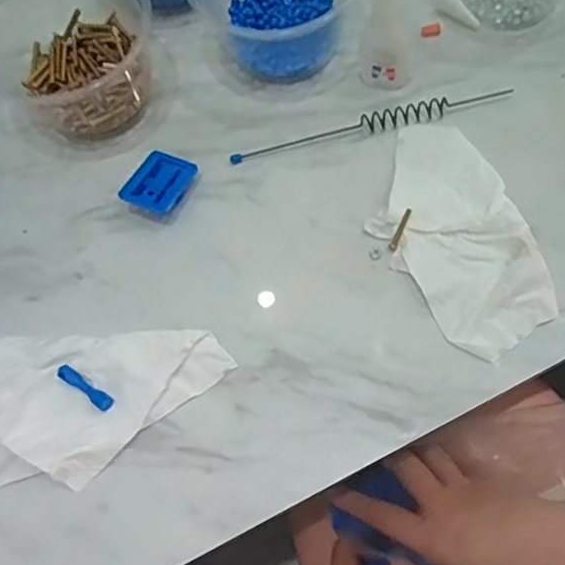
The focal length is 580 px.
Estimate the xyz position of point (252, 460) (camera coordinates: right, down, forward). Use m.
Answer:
(-0.017, 0.104, 0.328)

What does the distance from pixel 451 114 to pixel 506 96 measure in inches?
1.53

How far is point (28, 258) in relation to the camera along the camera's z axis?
1.335 ft

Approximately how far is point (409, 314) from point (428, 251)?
4.3 centimetres

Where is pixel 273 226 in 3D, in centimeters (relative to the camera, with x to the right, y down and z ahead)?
(-0.4, -3.5, 38.9)

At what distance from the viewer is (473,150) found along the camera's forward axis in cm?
38.2

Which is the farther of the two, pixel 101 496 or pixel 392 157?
pixel 392 157

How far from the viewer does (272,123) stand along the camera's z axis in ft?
1.375

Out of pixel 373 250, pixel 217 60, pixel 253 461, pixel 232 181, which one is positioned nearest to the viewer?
pixel 253 461

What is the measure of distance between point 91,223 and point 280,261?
13.1cm

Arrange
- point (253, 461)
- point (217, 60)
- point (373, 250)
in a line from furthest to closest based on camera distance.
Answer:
point (217, 60) > point (373, 250) > point (253, 461)

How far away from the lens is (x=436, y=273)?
353mm

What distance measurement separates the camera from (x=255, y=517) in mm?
314

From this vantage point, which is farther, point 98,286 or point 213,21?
point 213,21

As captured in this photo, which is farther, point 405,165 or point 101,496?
point 405,165

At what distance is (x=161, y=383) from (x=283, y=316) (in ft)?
0.275

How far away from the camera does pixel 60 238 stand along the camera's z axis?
40.9 centimetres

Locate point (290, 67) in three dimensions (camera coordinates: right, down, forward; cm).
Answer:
(0.9, -14.3, 42.0)

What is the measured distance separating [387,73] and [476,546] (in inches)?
12.64

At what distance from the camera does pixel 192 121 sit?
0.434m

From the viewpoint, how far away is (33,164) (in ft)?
1.434

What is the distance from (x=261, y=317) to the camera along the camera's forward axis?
0.364m

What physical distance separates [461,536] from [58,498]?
0.818ft
